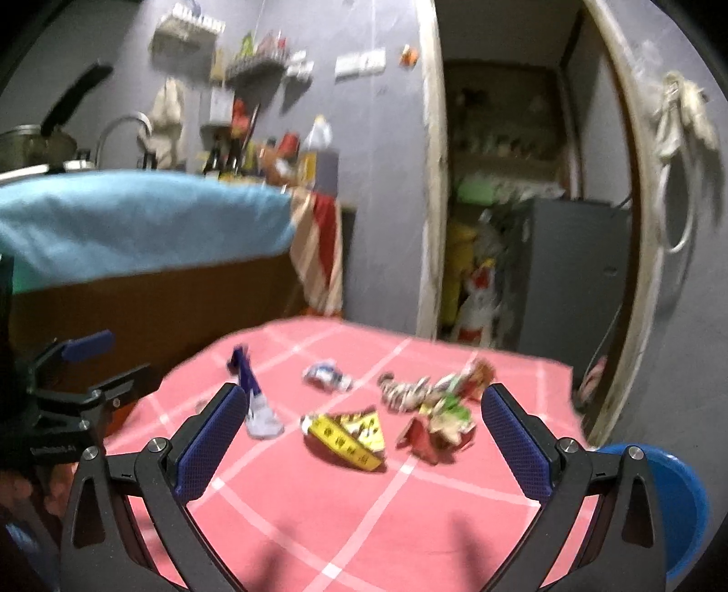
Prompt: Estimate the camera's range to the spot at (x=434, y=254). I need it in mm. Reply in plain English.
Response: The spot at (x=434, y=254) has a depth from the camera of 753mm.

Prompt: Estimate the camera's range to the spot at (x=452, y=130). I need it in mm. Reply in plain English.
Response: The spot at (x=452, y=130) has a depth from the camera of 1662mm.

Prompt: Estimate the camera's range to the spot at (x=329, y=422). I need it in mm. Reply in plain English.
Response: The spot at (x=329, y=422) has a depth from the camera of 192mm.

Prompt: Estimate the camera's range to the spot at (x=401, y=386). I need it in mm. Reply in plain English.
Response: The spot at (x=401, y=386) has a depth from the camera of 273mm.

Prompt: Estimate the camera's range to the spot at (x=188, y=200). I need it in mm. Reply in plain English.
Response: The spot at (x=188, y=200) has a depth from the camera of 294mm.

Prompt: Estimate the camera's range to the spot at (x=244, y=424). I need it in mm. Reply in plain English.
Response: The spot at (x=244, y=424) has a depth from the camera of 225mm.

